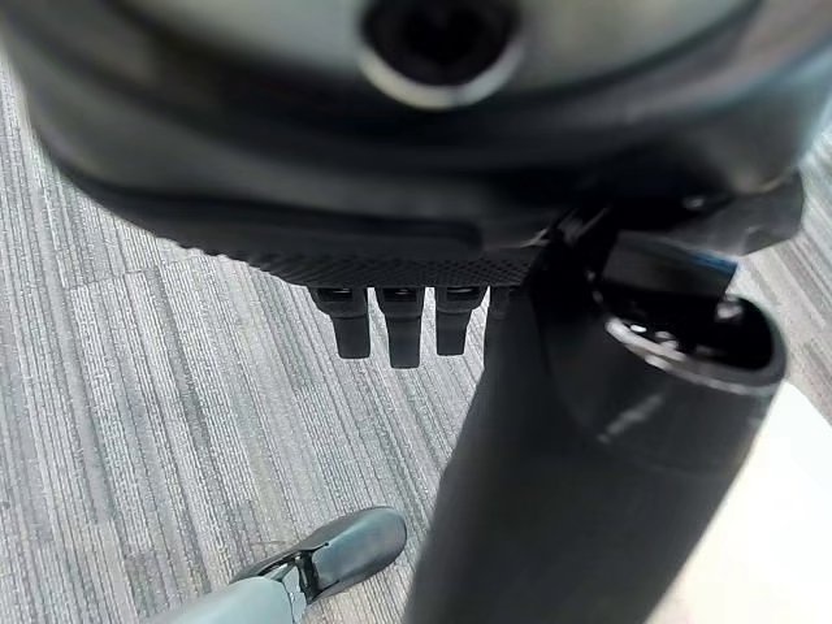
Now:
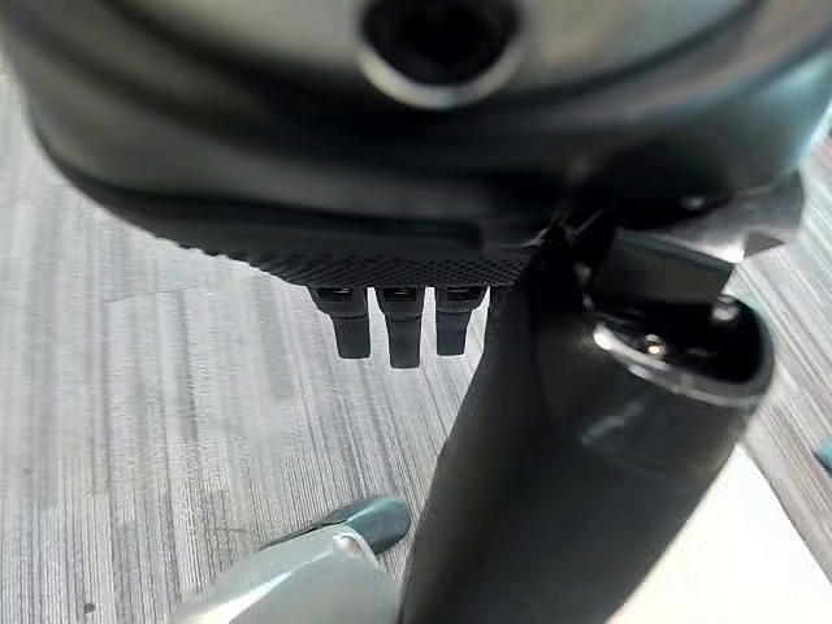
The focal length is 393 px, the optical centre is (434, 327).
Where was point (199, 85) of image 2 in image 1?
on the gripper
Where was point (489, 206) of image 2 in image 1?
on the gripper
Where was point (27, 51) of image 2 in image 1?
on the gripper
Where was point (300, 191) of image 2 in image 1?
on the gripper
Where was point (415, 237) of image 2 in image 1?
on the gripper
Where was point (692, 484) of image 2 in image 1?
on the gripper
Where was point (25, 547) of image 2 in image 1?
out of view
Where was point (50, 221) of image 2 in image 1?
out of view
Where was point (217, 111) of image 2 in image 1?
on the gripper
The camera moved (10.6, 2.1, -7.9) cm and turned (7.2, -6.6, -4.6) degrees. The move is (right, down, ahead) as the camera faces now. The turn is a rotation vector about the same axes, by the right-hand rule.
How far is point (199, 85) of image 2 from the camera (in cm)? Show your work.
Match in image 1: it moves with the camera, so can't triangulate
Depth: about 4.7 cm
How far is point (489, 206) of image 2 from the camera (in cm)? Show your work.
Match in image 1: it moves with the camera, so can't triangulate
Depth: about 5.9 cm
